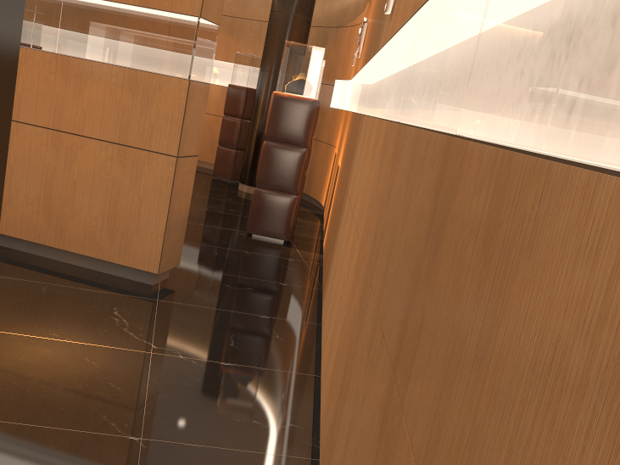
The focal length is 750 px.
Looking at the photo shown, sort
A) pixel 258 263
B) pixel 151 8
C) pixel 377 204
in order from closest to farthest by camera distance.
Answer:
pixel 377 204
pixel 151 8
pixel 258 263

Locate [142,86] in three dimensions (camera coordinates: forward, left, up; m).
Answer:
(5.06, 1.13, 0.98)

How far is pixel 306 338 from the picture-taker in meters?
4.82

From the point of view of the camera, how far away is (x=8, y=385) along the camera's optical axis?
10.7 feet

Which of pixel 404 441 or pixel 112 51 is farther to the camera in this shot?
pixel 112 51

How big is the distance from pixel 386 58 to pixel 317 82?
362 centimetres

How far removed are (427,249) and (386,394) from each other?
0.35 metres

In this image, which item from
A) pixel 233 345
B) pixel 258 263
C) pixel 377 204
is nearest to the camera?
pixel 377 204

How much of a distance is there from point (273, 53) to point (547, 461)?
34.6ft

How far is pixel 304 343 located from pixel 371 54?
7.62 feet

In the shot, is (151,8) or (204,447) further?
(151,8)

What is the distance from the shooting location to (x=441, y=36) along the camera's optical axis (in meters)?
2.01

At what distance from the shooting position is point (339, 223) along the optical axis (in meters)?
5.23

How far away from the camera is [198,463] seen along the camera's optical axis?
9.61 feet

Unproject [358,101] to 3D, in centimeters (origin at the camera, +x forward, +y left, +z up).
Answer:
(642, -40, 110)

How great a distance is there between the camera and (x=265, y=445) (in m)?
3.21

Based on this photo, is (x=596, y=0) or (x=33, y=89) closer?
(x=596, y=0)

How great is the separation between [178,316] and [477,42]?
3539mm

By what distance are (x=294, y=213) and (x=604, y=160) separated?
7.07 metres

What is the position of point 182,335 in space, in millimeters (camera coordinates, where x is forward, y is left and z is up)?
(4379, 749, -607)

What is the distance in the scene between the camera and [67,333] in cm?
403

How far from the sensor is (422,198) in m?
1.72

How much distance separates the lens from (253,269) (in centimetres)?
640
